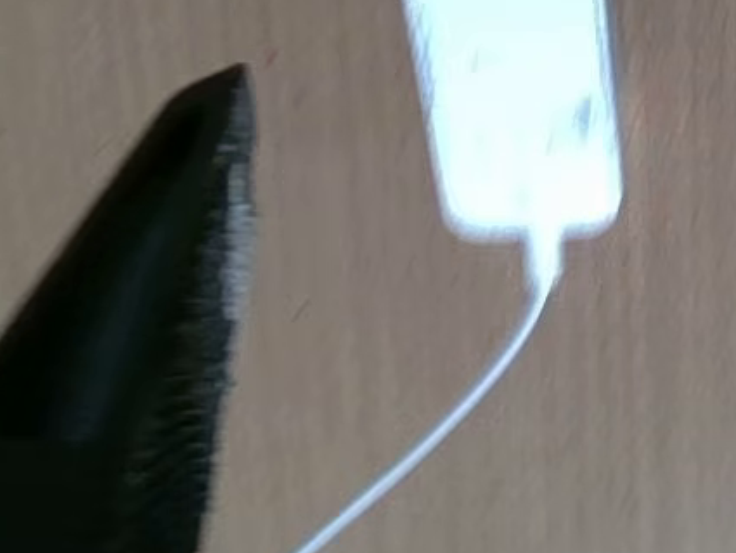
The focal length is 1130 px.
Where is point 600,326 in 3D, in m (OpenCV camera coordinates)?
(0.047, 0.010, 0.230)

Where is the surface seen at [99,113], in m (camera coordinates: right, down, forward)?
(-0.055, -0.034, 0.235)

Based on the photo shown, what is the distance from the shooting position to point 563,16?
15.1cm

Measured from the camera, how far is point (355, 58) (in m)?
0.221

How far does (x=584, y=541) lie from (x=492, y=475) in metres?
0.024

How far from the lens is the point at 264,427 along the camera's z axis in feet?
0.828

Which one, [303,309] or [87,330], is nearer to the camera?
[87,330]

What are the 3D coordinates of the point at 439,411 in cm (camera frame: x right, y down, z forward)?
(1.5, 2.8, 24.3)

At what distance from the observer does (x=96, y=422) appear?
7.8cm

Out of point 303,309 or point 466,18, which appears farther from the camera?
point 303,309

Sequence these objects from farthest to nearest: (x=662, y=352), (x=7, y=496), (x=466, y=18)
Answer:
1. (x=662, y=352)
2. (x=466, y=18)
3. (x=7, y=496)

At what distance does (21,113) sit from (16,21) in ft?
0.062

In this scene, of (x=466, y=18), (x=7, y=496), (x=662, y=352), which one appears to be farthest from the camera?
(x=662, y=352)

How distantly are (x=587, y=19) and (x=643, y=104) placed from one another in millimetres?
66

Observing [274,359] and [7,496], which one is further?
[274,359]

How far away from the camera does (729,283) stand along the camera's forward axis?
22.0cm

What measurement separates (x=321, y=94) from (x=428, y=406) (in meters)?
0.070

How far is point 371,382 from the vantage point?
0.800 feet

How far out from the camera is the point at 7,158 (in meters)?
0.242

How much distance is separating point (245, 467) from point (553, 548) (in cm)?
6.9

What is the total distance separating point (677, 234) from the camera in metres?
0.219

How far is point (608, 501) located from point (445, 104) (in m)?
0.115

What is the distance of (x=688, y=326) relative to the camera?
0.225 m
